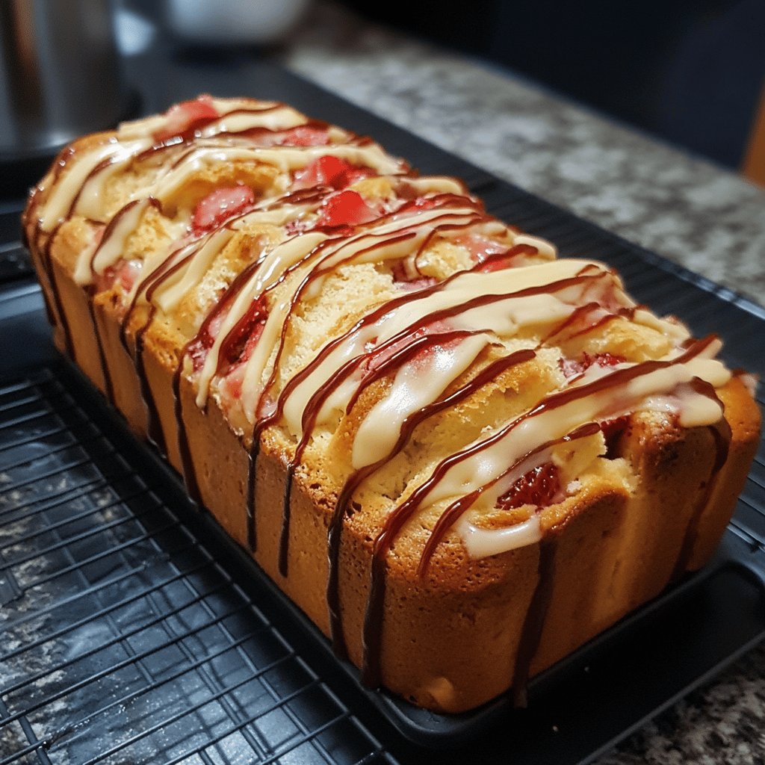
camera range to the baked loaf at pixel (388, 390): 12.5 inches
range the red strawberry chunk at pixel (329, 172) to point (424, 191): 1.2 inches
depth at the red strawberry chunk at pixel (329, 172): 15.9 inches
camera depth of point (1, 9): 19.9 inches
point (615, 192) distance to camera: 22.9 inches
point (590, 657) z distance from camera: 13.1 inches
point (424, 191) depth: 15.9 inches
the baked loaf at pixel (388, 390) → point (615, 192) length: 11.6 inches
